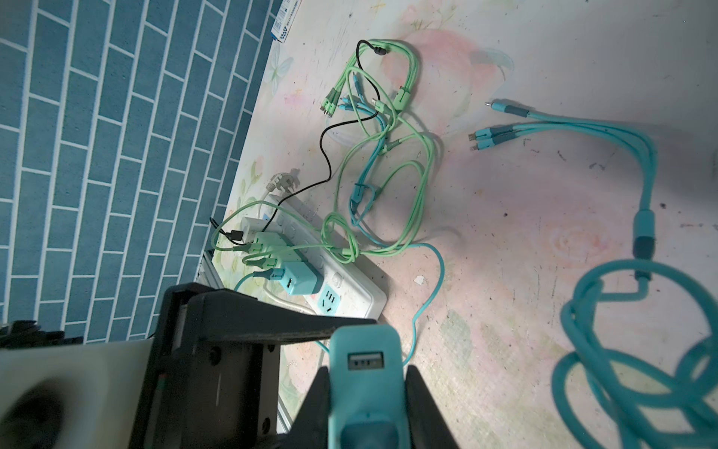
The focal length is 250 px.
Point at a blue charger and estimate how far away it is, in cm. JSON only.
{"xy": [367, 391], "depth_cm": 8.1}
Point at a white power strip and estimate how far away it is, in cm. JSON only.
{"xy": [360, 301], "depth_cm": 29.4}
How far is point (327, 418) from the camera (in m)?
0.076
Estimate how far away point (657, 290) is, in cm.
16.9
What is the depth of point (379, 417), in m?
0.078
